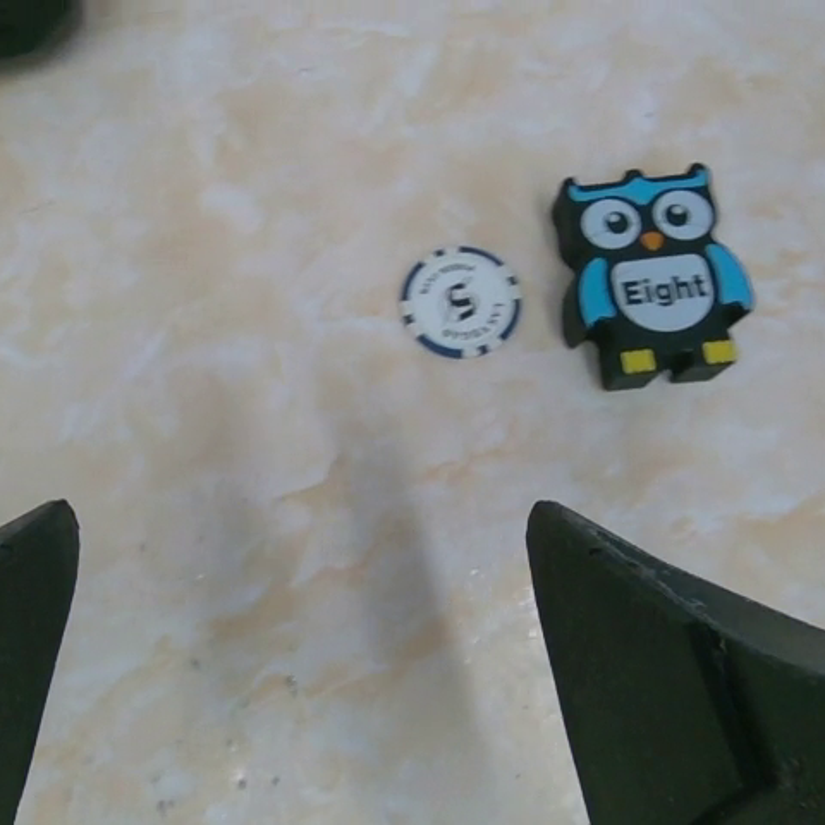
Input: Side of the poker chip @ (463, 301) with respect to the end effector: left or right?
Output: Right
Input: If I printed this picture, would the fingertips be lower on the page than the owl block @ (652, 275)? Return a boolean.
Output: True
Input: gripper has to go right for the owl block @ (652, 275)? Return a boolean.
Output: True
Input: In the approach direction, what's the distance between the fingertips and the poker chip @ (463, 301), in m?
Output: 0.112 meters
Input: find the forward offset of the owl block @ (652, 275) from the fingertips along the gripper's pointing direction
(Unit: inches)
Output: 4.1 inches
